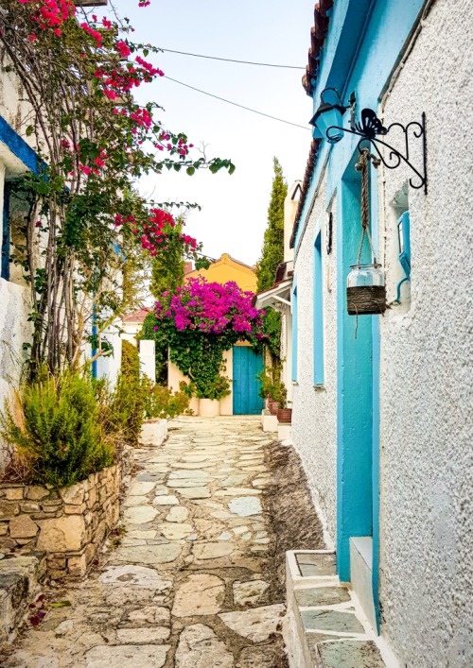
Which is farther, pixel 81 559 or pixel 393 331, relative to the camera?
pixel 81 559

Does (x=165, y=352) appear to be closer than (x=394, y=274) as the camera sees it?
No

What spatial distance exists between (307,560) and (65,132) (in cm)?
438

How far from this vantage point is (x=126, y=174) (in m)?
5.61

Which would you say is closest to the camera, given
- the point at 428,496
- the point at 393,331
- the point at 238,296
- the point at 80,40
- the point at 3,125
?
the point at 428,496

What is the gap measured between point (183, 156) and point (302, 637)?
426cm

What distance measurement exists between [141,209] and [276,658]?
4.14 meters

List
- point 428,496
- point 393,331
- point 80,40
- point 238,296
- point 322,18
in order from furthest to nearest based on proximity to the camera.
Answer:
point 238,296 > point 80,40 > point 322,18 > point 393,331 > point 428,496

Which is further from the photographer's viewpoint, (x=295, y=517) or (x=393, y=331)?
(x=295, y=517)

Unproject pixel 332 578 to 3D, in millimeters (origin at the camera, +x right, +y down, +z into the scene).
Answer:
(534, 1364, 3090)

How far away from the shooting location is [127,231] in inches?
217

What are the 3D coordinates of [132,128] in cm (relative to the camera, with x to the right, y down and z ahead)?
(-101, -202, 543)

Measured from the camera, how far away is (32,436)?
425cm

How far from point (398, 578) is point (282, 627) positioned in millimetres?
1742

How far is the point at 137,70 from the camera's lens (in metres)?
5.38

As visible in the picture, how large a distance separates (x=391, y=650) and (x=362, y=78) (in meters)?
2.64

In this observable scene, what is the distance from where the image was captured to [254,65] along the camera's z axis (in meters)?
7.46

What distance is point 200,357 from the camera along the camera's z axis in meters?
14.9

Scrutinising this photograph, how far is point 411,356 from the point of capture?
188 centimetres

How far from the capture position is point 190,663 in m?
3.10

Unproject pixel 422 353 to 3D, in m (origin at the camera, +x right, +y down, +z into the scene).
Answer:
(0.59, 0.06, 1.76)

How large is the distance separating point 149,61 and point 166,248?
6.08 feet

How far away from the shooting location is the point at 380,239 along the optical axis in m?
2.40
